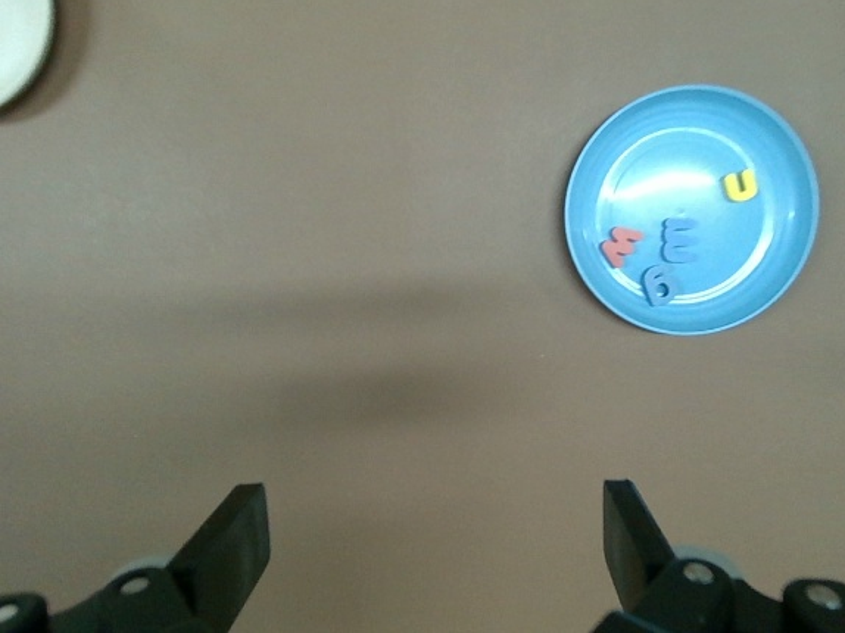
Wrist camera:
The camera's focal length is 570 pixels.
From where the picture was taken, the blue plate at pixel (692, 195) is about 46.9 cm away.
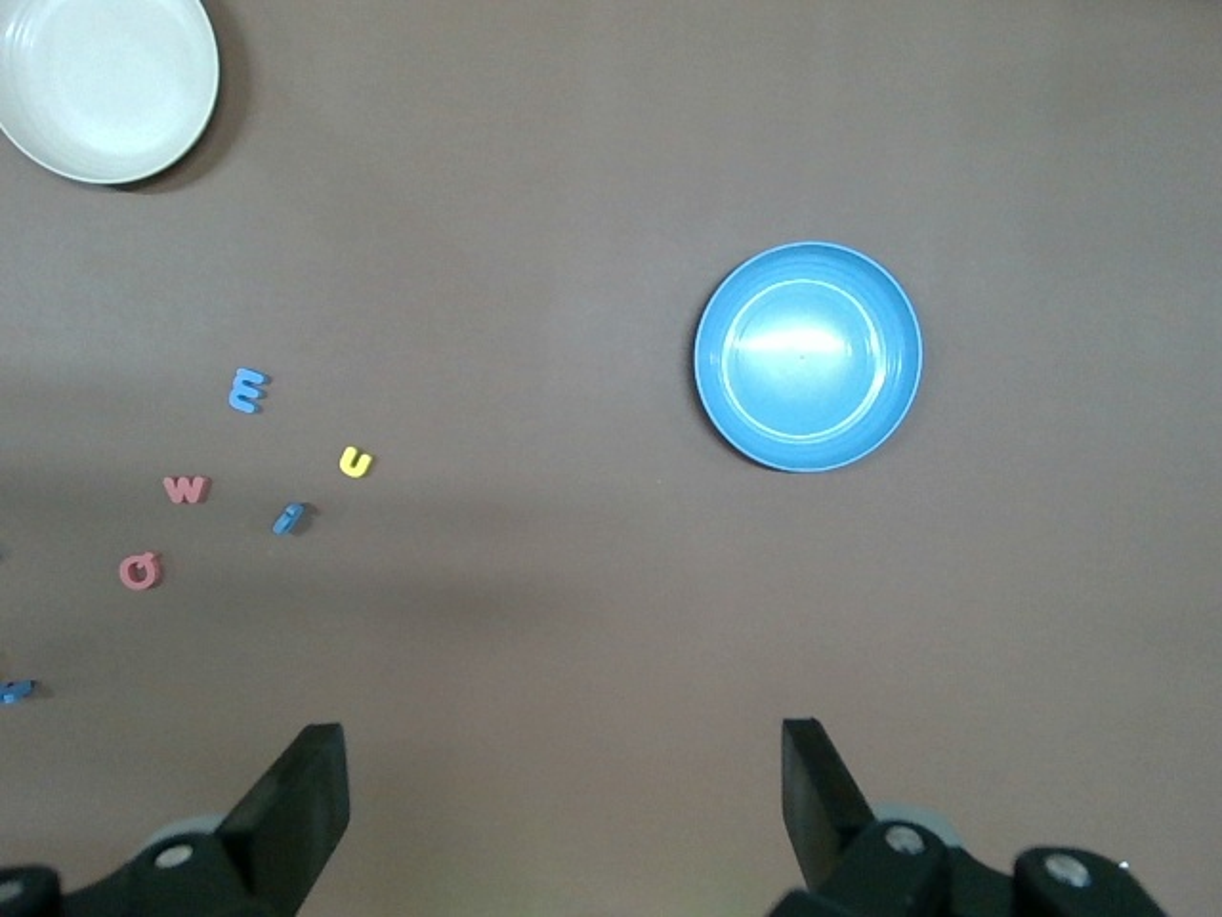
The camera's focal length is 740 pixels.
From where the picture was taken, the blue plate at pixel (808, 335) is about 65.6 cm away.
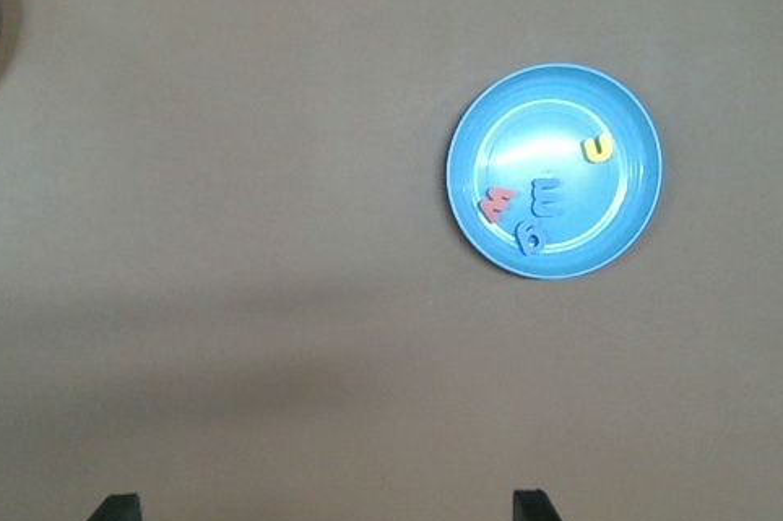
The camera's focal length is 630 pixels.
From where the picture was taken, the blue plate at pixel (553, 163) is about 59.9 cm away.
